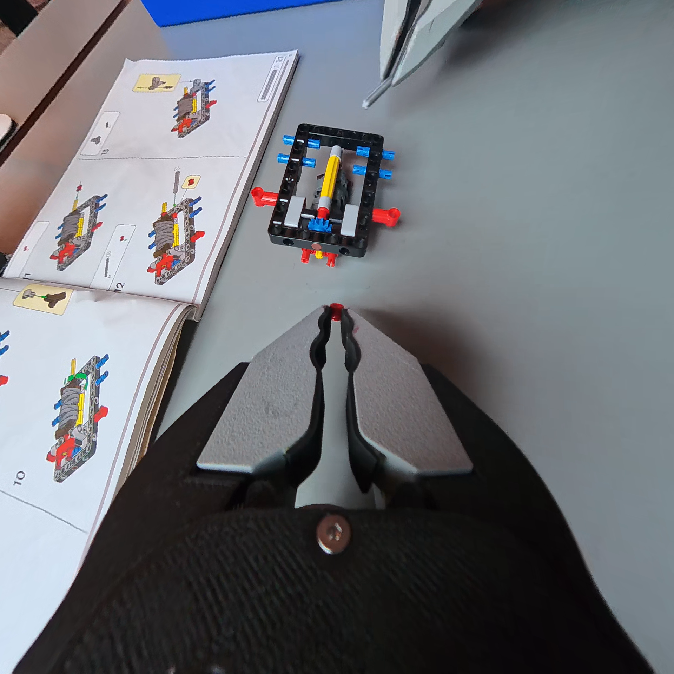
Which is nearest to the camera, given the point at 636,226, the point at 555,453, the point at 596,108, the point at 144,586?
the point at 144,586

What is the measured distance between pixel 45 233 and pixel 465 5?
33.9 centimetres

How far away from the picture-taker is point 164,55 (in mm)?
310

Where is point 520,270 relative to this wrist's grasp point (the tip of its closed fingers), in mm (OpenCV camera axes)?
(104, -22, 8)

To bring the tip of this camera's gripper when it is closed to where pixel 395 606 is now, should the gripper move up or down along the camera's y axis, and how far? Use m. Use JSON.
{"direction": "down", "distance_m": 0.055}

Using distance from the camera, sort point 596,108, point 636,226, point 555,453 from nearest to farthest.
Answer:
1. point 555,453
2. point 636,226
3. point 596,108

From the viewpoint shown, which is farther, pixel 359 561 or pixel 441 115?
pixel 441 115

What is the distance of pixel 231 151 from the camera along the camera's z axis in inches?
9.07

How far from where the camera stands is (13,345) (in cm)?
19.0

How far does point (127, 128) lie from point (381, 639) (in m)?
0.390

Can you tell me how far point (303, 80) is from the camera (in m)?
0.253

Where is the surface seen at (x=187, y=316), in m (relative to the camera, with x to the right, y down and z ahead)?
(-0.093, -0.013, 0.176)

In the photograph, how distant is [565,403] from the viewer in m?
0.135

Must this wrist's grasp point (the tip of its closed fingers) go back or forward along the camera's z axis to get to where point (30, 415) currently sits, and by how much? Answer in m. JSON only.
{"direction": "forward", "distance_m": 0.023}

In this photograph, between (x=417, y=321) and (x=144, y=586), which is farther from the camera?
(x=417, y=321)

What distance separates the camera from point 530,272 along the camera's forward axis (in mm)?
159

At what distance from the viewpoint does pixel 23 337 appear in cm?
19.0

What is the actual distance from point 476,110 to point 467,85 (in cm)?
2.8

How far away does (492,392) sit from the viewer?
0.142m

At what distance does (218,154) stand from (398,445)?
265 mm

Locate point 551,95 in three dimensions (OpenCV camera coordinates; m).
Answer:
(0.149, -0.168, 0.197)

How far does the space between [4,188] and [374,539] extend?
446mm

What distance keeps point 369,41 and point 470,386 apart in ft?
1.023

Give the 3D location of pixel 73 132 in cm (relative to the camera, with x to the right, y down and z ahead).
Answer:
(-27.1, -20.9, 29.0)

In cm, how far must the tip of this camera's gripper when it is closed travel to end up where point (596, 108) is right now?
22.1

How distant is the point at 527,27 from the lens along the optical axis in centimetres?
22.3
